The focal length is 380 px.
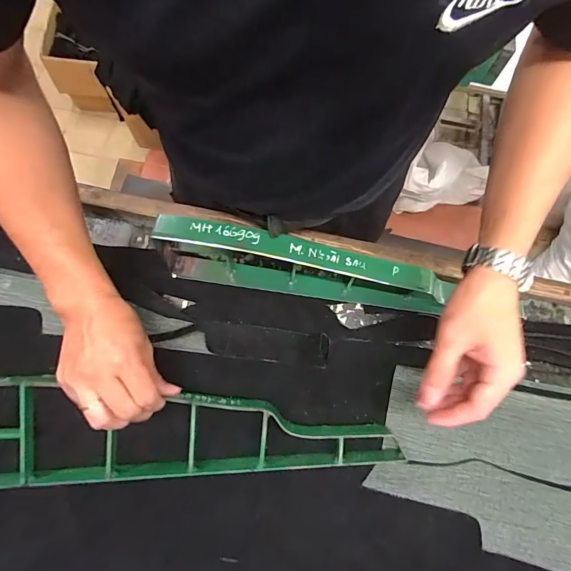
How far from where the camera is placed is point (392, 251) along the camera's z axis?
520 millimetres

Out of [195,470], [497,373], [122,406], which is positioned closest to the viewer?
[497,373]

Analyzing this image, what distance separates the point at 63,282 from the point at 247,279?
22.7 cm

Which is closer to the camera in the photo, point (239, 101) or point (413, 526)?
point (239, 101)

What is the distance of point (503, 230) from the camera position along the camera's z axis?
0.336m

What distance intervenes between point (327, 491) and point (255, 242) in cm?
29.1

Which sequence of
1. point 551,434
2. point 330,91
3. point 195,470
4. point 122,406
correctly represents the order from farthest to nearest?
point 551,434
point 195,470
point 122,406
point 330,91

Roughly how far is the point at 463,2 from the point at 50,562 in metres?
0.597

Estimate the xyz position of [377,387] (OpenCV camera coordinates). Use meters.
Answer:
(0.116, 0.127, 0.486)

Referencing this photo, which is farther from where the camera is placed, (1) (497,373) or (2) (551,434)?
(2) (551,434)

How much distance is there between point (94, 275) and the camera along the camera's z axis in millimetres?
399

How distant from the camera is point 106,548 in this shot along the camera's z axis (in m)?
0.436

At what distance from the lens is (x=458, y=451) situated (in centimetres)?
45.4

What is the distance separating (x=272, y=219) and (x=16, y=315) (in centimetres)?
33.3

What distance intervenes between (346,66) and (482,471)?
0.456m

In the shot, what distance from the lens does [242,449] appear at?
0.428 metres

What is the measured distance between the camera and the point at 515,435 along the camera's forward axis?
46.2 cm

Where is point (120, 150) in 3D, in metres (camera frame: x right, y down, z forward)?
(-0.689, -0.568, 1.605)

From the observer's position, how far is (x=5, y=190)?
347 millimetres

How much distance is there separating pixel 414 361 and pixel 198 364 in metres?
0.270

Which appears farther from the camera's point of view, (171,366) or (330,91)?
(171,366)

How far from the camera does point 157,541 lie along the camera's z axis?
1.435ft

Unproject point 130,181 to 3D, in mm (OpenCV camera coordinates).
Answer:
(-639, -434, 1589)
